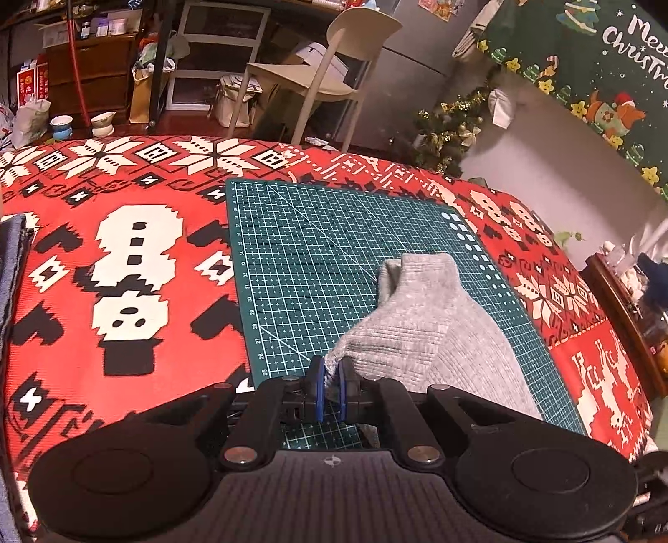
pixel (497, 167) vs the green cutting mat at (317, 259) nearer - the green cutting mat at (317, 259)
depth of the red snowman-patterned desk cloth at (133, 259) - 7.1 inches
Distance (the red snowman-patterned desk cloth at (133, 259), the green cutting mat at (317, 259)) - 5.4 inches
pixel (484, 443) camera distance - 2.4 inches
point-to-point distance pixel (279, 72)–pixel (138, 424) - 44.4 inches
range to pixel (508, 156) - 48.9 inches
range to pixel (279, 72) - 34.0 inches
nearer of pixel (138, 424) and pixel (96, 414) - pixel (138, 424)
